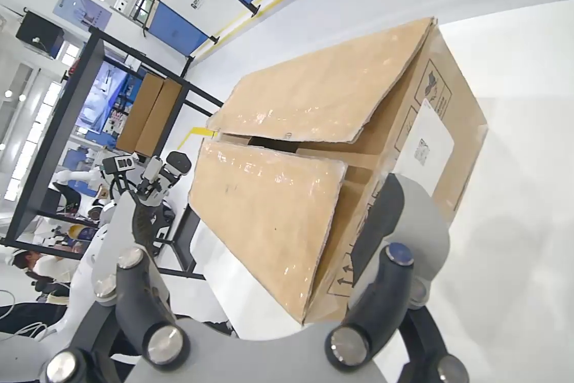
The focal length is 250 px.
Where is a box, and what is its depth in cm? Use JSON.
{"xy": [314, 131], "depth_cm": 19.8}
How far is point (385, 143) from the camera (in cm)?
17.4
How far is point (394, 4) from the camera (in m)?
1.283
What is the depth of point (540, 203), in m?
0.203
